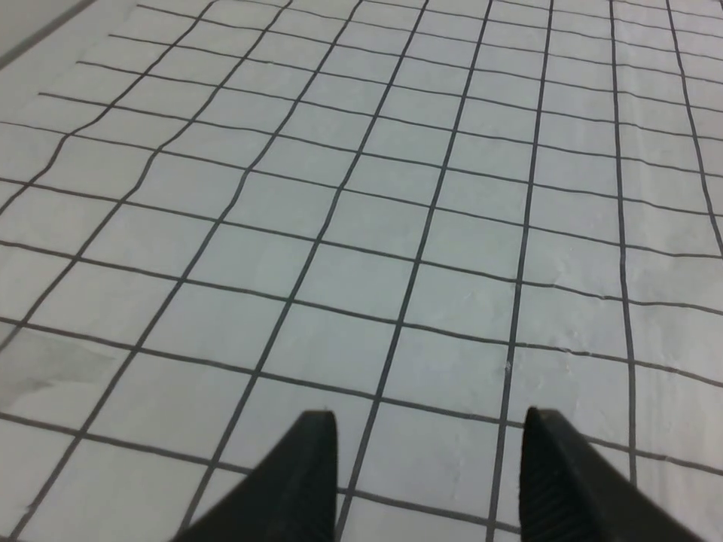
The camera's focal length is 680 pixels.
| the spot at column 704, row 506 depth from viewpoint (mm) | 232 |
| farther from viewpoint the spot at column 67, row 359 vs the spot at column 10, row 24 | spot at column 10, row 24 |
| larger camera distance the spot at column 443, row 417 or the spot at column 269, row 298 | spot at column 269, row 298 |
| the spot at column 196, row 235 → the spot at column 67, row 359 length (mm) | 84 |
